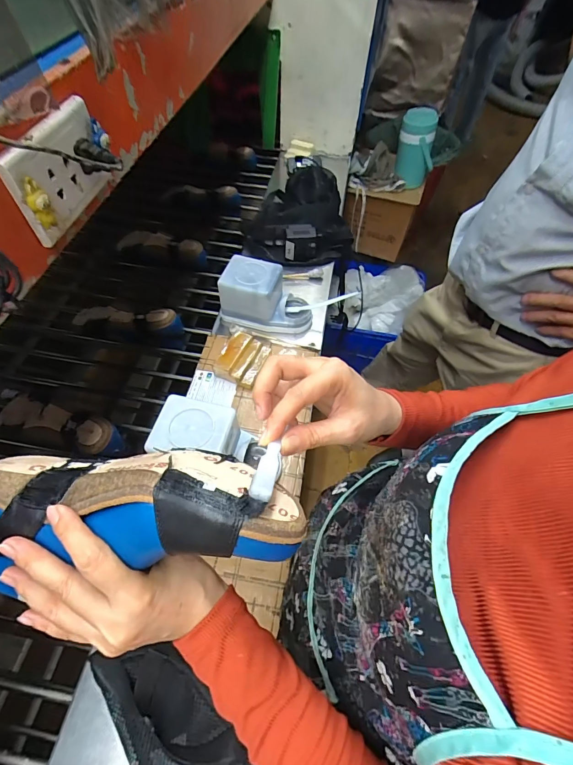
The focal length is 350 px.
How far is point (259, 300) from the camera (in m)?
0.695
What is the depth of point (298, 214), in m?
0.902
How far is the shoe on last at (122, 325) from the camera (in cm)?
77.8
